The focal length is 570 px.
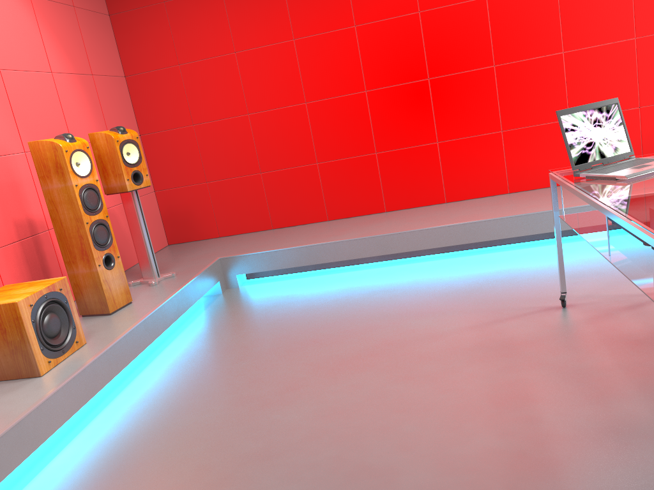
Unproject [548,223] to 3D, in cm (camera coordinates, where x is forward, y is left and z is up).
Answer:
(378, -148, 14)

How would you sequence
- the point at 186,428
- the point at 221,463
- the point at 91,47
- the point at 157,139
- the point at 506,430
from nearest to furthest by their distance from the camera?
the point at 506,430
the point at 221,463
the point at 186,428
the point at 91,47
the point at 157,139

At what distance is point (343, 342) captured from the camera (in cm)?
291

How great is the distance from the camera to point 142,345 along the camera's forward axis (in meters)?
3.03

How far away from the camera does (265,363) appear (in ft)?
9.27

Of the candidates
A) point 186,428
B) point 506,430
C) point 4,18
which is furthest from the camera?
point 4,18

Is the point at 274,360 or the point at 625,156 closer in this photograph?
the point at 625,156

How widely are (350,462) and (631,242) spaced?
4.24 ft

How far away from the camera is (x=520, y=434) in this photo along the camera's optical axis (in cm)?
189

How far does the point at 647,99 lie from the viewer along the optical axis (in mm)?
4218

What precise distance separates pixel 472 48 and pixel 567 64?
707 mm

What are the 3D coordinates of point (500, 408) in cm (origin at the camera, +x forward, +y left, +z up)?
(206, -63, -59)

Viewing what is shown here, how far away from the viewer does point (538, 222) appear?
3.80 meters

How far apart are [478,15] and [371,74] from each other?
2.96ft

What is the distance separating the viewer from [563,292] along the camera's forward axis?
2809 mm

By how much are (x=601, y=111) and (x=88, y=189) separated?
105 inches

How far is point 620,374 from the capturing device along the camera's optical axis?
2125mm

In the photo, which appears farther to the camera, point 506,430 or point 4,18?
point 4,18

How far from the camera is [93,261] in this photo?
10.5 ft

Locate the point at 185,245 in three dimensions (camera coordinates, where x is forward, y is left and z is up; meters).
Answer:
(4.97, 1.24, -0.01)

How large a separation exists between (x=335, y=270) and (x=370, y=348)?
1494mm

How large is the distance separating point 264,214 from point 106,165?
1564 mm
